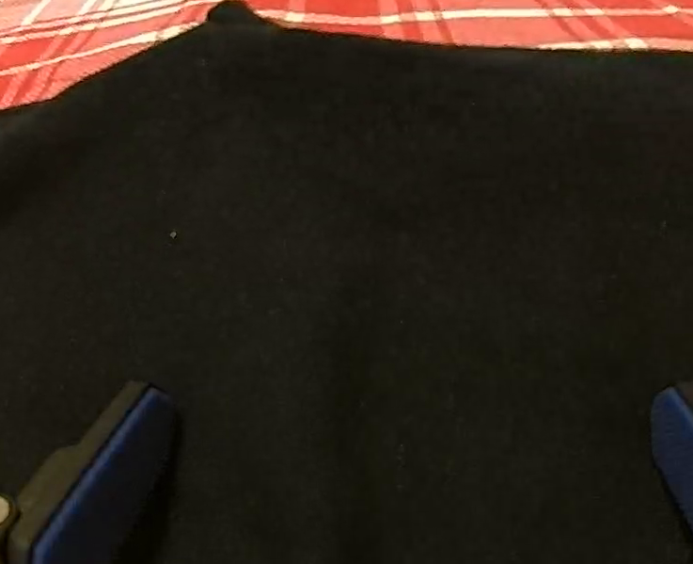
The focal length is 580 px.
need distance pixel (7, 491) to pixel (540, 449)
1) 110 mm
2) 58 mm

1

Depth to pixel (330, 292), please.
1) 124 mm
2) 220 mm

1

What's the camera's distance to pixel (540, 449)?
1) 169 mm
2) 101 mm

2

what depth is pixel (656, 339) at
1) 53 mm
2) 109 mm

2

So how far is pixel (350, 465) from pixel (8, 430)?
1) 77 mm
2) 234 mm
3) 134 mm

1

